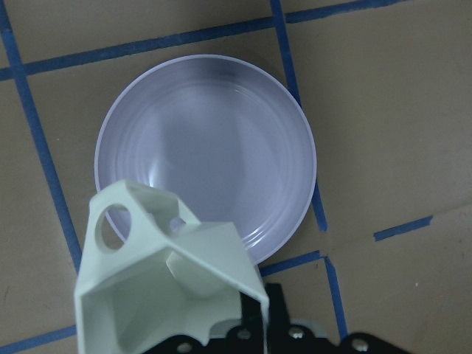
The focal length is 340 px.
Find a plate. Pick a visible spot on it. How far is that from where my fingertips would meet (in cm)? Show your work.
Where the fingertips would meet: at (264, 300), depth: about 16.0 cm
Plate: at (205, 128), depth: about 32.3 cm
Forward = object depth - fingertip depth = 32.3 - 16.0 = 16.3 cm
Right of the fingertips: about -4.4 cm
Down from the fingertips: about -10.4 cm
Total distance = sqrt(forward^2 + right^2 + down^2) = sqrt(16.3^2 + (-4.4)^2 + (-10.4)^2) = 19.8 cm
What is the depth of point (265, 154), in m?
0.34
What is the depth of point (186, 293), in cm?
21.5
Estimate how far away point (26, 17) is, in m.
0.29
